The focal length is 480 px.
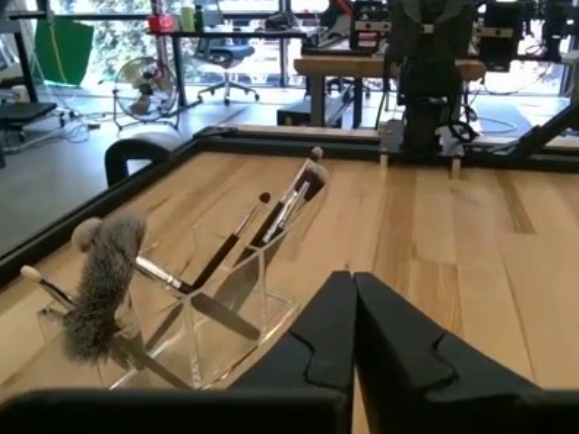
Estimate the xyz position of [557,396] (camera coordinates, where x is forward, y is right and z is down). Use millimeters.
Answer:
(35, 20, 14)

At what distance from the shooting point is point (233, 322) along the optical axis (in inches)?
13.87

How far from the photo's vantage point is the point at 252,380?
61 millimetres

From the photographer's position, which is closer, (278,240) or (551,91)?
(278,240)

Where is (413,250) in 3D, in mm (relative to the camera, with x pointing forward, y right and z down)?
(477, 126, 34)

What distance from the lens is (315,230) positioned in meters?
0.527

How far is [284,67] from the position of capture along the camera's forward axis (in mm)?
4057

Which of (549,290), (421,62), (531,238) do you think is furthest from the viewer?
(421,62)

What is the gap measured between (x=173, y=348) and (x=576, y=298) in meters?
0.335

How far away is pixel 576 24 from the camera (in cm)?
161.1

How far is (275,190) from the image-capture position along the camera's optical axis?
635 millimetres

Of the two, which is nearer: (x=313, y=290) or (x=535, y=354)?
(x=535, y=354)

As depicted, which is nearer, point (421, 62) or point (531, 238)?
point (531, 238)

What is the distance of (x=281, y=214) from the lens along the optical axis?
36.1 centimetres

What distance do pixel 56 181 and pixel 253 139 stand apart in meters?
2.623

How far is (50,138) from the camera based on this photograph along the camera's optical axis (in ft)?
12.731

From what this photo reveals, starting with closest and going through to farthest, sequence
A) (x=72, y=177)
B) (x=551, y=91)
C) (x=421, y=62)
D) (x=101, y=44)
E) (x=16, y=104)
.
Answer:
(x=421, y=62), (x=72, y=177), (x=551, y=91), (x=16, y=104), (x=101, y=44)

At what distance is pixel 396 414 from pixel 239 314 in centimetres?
30.6

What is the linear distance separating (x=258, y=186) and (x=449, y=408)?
1.995 feet

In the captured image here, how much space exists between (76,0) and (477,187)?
467.4 centimetres

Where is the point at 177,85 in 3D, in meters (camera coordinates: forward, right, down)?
(4.052, -0.944, -1.117)

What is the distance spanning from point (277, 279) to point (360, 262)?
0.084 meters

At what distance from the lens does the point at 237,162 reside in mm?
741
